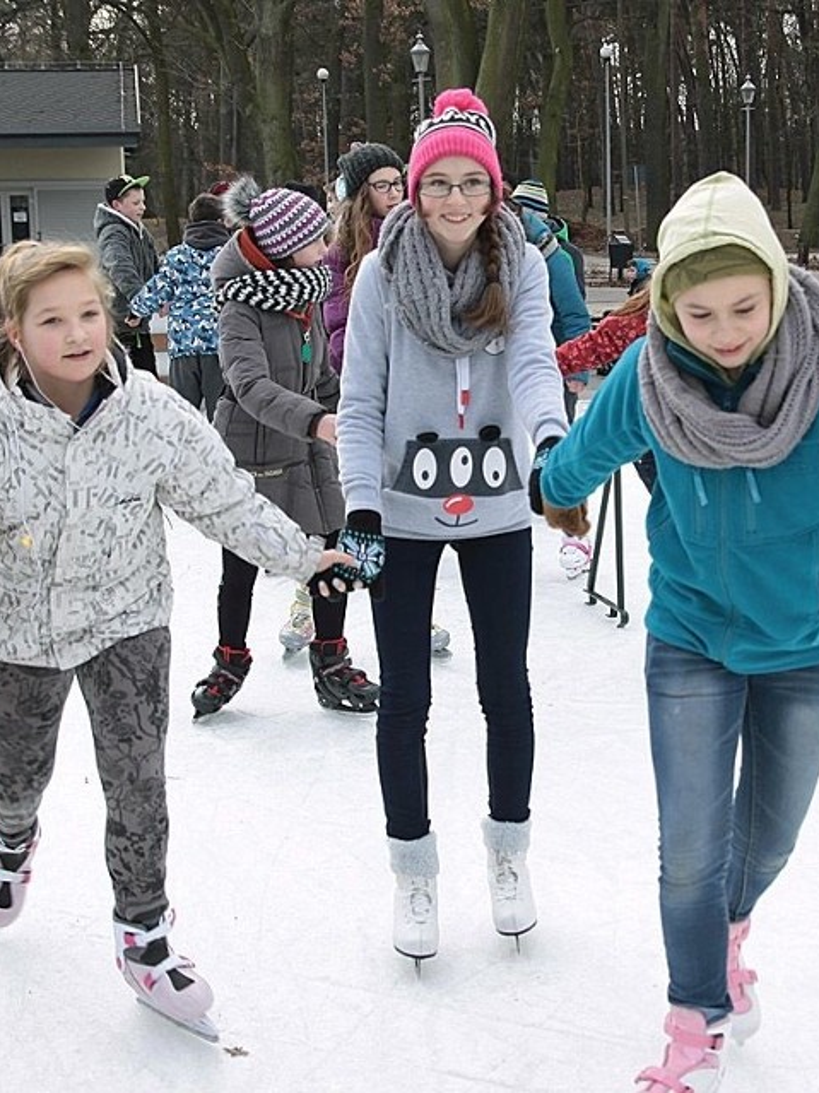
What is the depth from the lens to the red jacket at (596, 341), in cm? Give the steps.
Edges: (561, 372), (647, 317)
Physical size across the view ~ 25.8 cm
Size in the image = sqrt((647 - 561)**2 + (372 - 317)**2) = 102 px
Focal length ~ 1650 px
Depth = focal length * physical size / size in the image = 1650 * 25.8 / 102 = 417.4 cm
